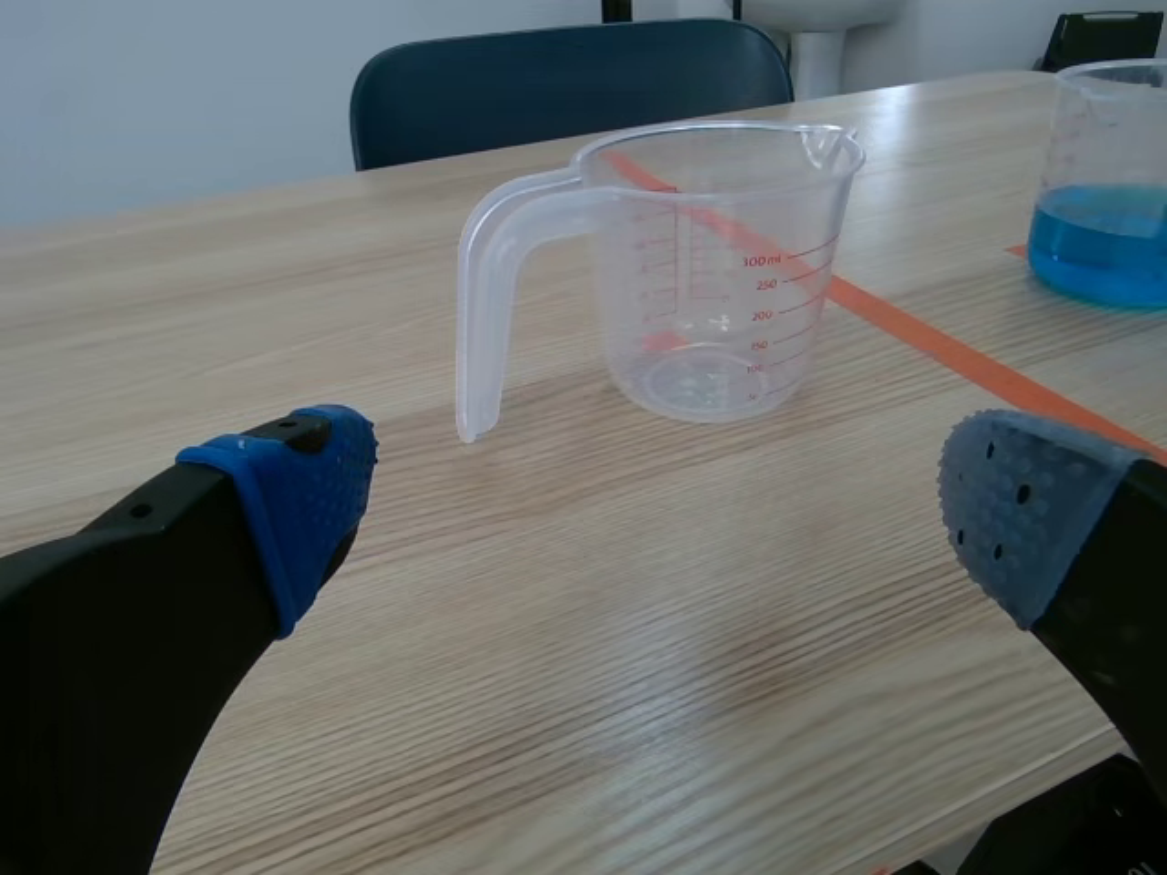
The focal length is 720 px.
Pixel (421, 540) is 0 cm above the table.
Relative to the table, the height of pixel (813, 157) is 8 cm.
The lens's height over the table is 15 cm.
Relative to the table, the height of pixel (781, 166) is 7 cm.
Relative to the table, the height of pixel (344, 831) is 0 cm.
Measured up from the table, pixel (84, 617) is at 10 cm.
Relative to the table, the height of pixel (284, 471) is 9 cm.
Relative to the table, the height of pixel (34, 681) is 10 cm.
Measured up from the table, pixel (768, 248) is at 7 cm.
